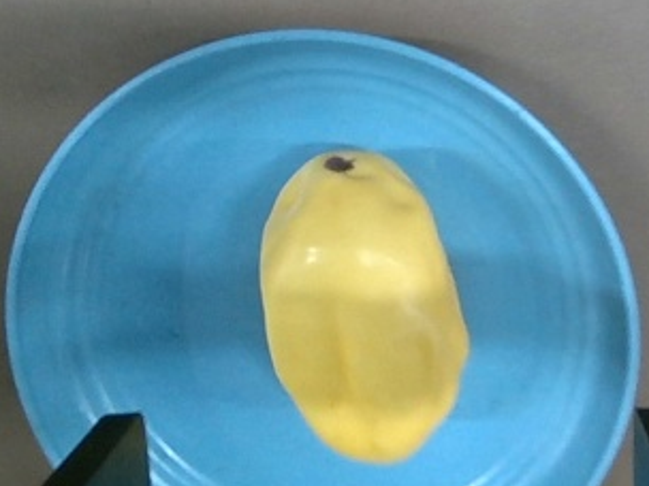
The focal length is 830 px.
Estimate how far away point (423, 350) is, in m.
0.216
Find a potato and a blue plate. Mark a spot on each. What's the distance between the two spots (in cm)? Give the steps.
Potato: at (366, 301), depth ≈ 20.9 cm
Blue plate: at (122, 258), depth ≈ 27.0 cm
Difference in the image plane ≈ 8.6 cm
Depth difference = 27.0 - 20.9 = 6.1 cm
Total distance = √(difference in the image plane² + depth difference²) = √(8.6² + 6.1²) = 10.5 cm
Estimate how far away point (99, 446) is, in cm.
13.5
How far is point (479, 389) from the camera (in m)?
0.274
